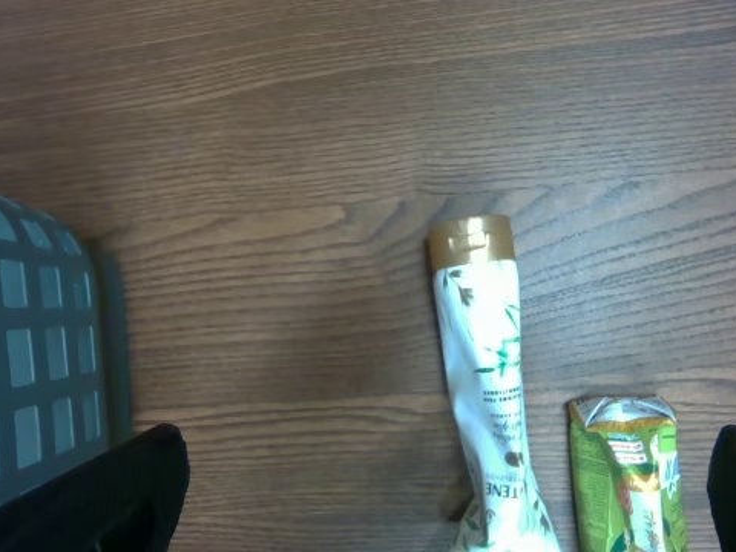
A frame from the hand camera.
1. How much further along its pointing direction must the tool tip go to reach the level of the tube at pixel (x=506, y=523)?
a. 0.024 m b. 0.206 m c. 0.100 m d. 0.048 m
c.
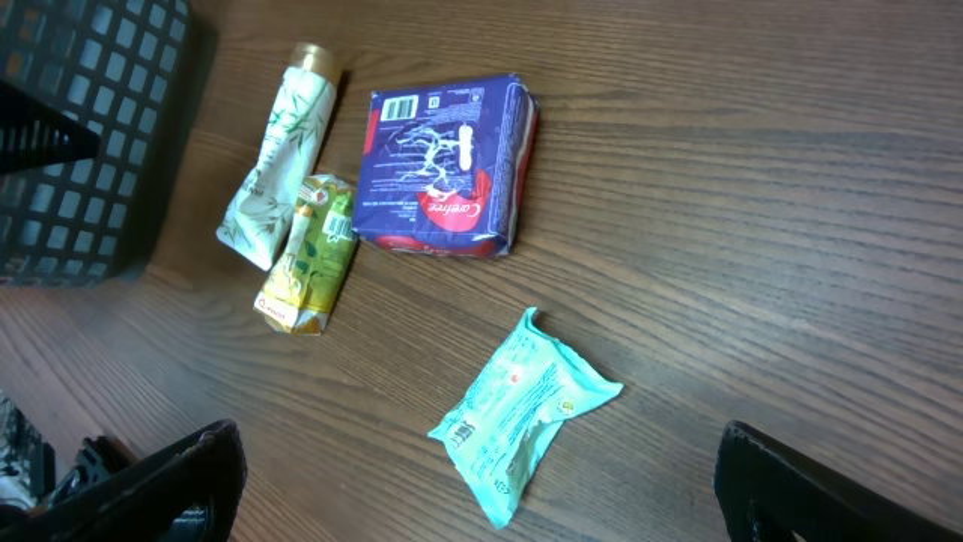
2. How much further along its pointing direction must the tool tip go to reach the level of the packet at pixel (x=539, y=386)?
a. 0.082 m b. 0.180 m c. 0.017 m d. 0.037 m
b.
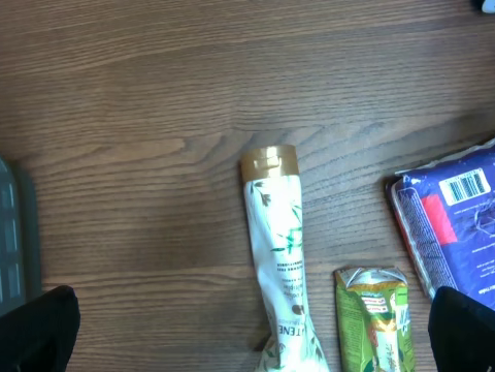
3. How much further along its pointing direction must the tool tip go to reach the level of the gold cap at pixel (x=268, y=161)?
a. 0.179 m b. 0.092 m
a.
